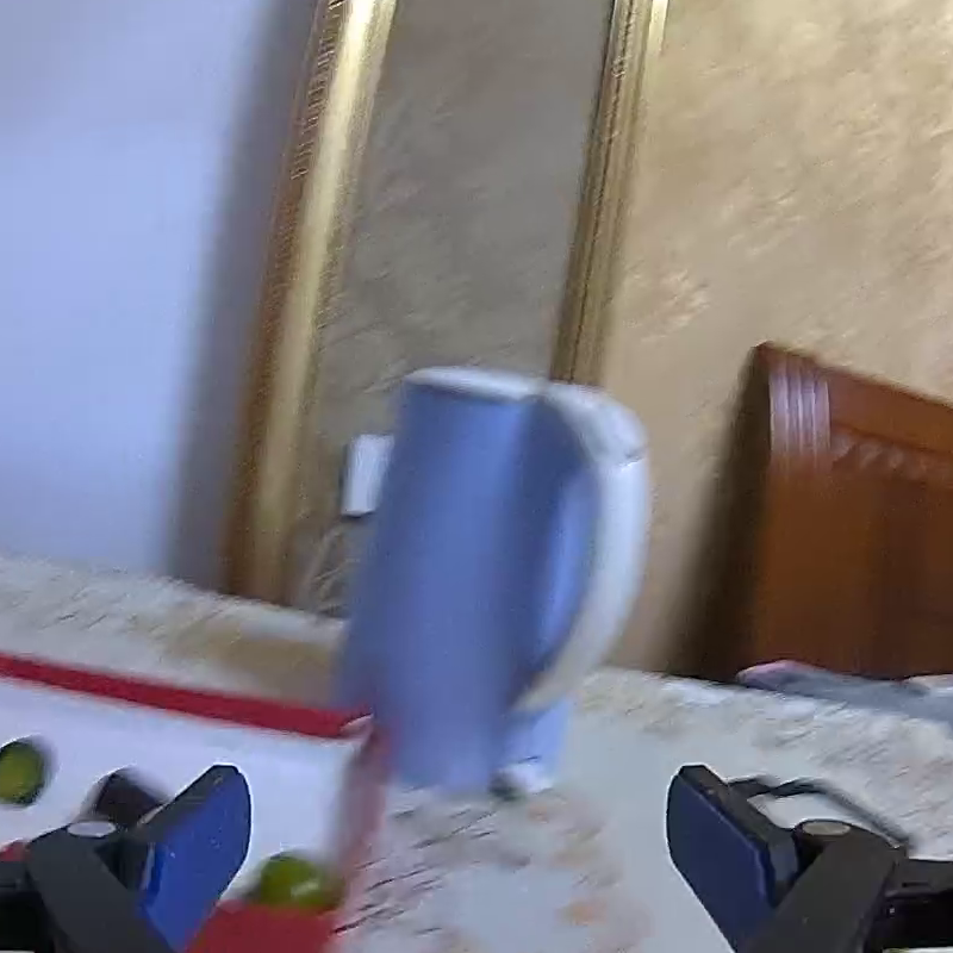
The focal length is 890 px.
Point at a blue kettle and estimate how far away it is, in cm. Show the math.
Location: (500, 567)
Opposite edges: (445, 787), (545, 383)
Apparent span = sqrt((545 - 445)^2 + (787 - 383)^2) = 416 px
Actual span: about 23.4 cm
Depth = focal length * actual span / apparent span = 890 * 23.4 / 416 = 50.1 cm
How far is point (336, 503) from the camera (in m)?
1.04
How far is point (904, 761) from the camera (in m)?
0.65
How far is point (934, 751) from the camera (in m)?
0.68
